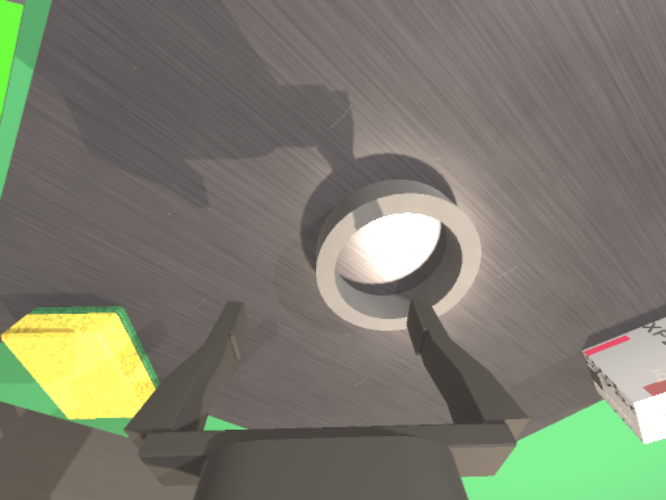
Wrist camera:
Query: What's the distance to the sponge at (85,360) from the camera position, in meters? Digits only.
Result: 0.190
Query: From where this photo was taken, how far away is the spot at (511,344), in meters? Digits only.
Result: 0.240
Query: From this vantage point, how far off is the spot at (297,123), in meters? Digits only.
Result: 0.146
Query: how far the sponge at (85,360) from the spot at (441,103)
(in meters) Digits only.
Result: 0.273
Query: camera to the spot at (526,386) distance pls
(in meters) Digits only.
Result: 0.272
Query: Which lies at a shorter distance from the camera: the spot at (174,455) or the spot at (609,305)?
Result: spot at (174,455)
Query: Give me the range from the camera to the spot at (390,208). (in meters) Digits only.
Result: 0.146
